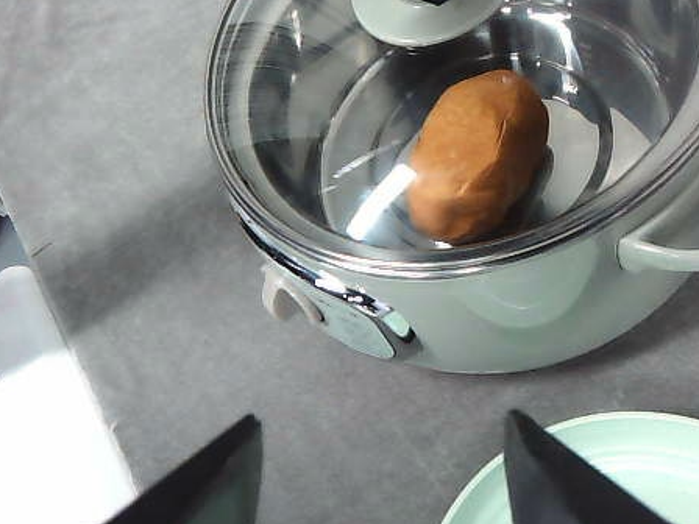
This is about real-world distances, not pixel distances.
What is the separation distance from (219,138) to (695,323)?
0.254m

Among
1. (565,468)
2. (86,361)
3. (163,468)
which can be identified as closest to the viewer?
(565,468)

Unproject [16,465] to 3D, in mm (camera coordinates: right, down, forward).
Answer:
(-208, 128, 453)

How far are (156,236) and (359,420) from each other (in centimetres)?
20.8

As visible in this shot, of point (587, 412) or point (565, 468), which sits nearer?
point (565, 468)

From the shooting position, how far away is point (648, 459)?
0.322 meters

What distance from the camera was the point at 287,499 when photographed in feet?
1.264

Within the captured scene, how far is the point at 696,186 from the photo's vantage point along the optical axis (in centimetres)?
26.0

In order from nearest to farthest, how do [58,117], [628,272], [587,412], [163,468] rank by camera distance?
[628,272] < [587,412] < [163,468] < [58,117]

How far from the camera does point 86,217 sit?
53.3 centimetres

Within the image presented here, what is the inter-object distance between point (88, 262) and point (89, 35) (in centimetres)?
23.5

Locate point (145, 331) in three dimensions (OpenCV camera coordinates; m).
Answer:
(-0.133, 0.045, 0.468)

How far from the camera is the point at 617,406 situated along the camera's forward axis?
349mm

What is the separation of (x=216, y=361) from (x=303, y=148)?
142 mm

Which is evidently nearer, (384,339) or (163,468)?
(384,339)

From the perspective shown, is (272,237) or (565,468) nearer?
(565,468)

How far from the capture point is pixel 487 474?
1.077 ft

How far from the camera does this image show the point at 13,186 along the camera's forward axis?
1.887ft

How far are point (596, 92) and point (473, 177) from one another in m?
0.113

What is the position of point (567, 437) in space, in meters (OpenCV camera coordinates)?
(0.102, 0.083, 0.327)

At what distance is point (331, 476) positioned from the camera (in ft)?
1.256

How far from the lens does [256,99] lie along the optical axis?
1.212ft

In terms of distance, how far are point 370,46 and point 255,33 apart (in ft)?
0.273
